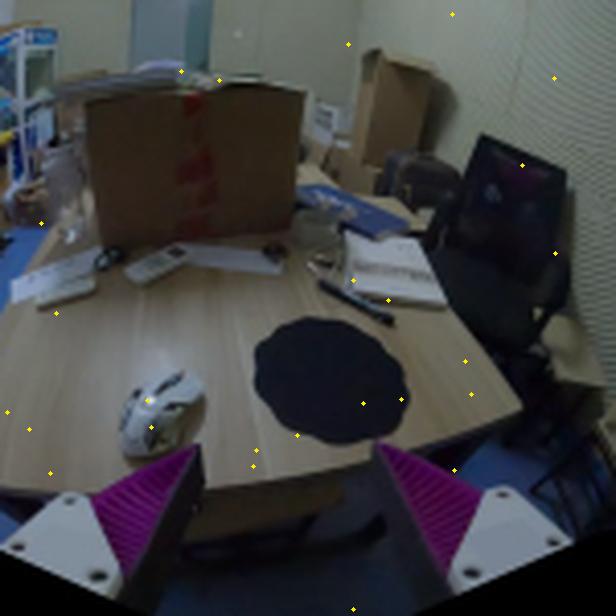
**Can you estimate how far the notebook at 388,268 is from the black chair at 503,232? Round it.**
102 cm

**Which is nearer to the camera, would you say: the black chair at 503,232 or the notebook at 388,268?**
the notebook

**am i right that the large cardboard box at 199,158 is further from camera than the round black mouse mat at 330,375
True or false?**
true

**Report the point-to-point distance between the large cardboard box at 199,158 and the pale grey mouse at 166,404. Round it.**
46 cm

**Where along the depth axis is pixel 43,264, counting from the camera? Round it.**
59 cm

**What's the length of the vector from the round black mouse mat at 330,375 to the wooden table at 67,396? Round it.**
34 cm

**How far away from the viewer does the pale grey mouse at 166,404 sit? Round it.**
36 cm

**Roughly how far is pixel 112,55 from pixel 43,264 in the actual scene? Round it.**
337 cm

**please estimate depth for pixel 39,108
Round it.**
225 cm

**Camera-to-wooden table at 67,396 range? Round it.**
37 cm

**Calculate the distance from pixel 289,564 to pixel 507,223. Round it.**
151 cm

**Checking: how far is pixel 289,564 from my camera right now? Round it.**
83 cm

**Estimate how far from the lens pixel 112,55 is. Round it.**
249 cm

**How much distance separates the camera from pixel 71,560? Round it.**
6 cm

